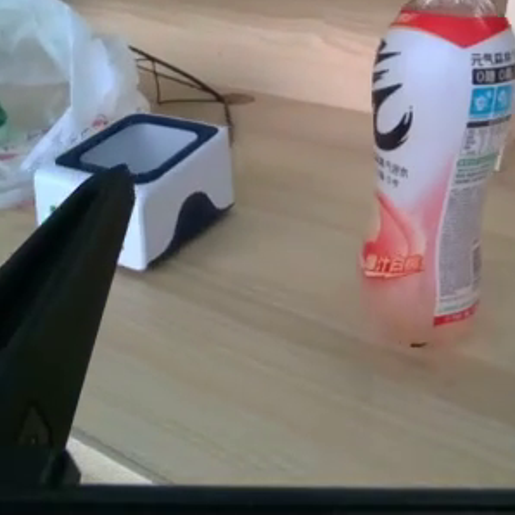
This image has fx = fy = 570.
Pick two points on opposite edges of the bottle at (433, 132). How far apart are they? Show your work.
Physical span ≈ 5.9 cm
Endpoints: (374, 125), (503, 141)
Span in pixels = √((503 - 374)² + (141 - 125)²) = 130 px
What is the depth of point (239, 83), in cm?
76.1
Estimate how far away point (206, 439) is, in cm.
26.1
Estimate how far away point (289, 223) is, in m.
0.436
